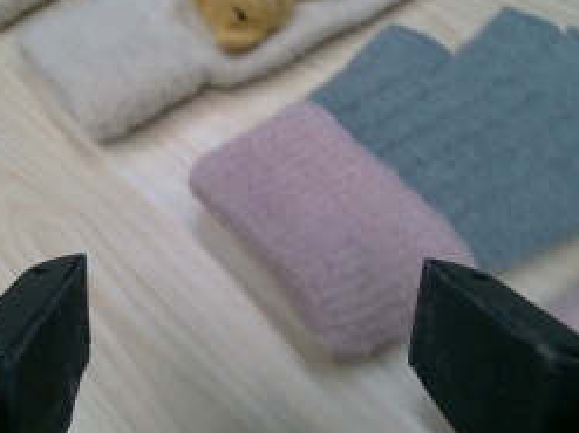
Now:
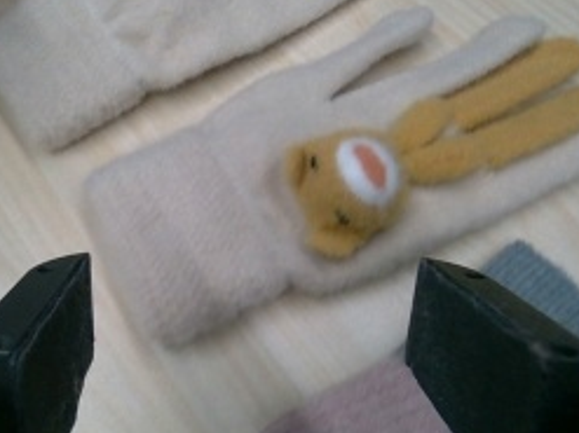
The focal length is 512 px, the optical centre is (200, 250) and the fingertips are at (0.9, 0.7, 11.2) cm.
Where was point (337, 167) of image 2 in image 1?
out of view
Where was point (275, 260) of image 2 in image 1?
[190, 56]
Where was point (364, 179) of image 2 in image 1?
out of view
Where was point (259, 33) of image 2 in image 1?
out of view
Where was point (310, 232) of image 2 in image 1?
[217, 34]
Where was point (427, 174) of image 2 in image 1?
out of view
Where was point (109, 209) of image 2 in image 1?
[41, 45]
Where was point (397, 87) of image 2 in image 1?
out of view
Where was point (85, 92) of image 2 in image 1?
out of view
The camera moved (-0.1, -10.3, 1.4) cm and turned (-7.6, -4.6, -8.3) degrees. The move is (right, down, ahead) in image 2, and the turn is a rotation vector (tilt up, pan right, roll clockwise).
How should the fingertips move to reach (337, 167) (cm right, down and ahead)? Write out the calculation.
In image 1: out of view, so can't triangulate
Depth by eye ≈ 16.7 cm
Right of the camera = (x − centre x) × depth ÷ focal length = (337 − 200) × 16.7 ÷ 512 = 4.5 cm
Down from the camera = (y − centre y) × depth ÷ focal length = (167 − 250) × 16.7 ÷ 512 = -2.7 cm
Offset = (right, down, depth) − fingertips = (4.5, -2.7, 16.7) − (0.9, 0.7, 11.2) = (3.6, -3.4, 5.5) cm
If I closed now, would that point be between the fingertips? no
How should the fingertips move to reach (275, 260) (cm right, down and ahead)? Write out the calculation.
In image 1: (190, 56)
Lens distortion: small
With the camera's turn undone = (190, 56) rotated by (7.6, 4.6, 8.3) degrees = (267, -23)
Parallax in y = -23 − 260 = -283 px
Pixels from centre = -23 − 250 = -273 px
Depth = (focal length × move down − pixels from centre × move ahead) ÷ parallax = (512 × (-10.3) − (-273) × 1.4) ÷ (-283) = (-5273.6 − (-382.2)) ÷ (-283) = -4891.4 ÷ (-283) = 17.3 cm
Right of the camera = (x − centre x) × depth ÷ focal length = (275 − 200) × 17.3 ÷ 512 = 2.5 cm
Down from the camera = (y − centre y) × depth ÷ focal length = (260 − 250) × 17.3 ÷ 512 = 0.3 cm
Offset = (right, down, depth) − fingertips = (2.5, 0.3, 17.3) − (0.9, 0.7, 11.2) = (1.6, -0.4, 6.1) cm
If I closed now, would that point be between the fingertips? no
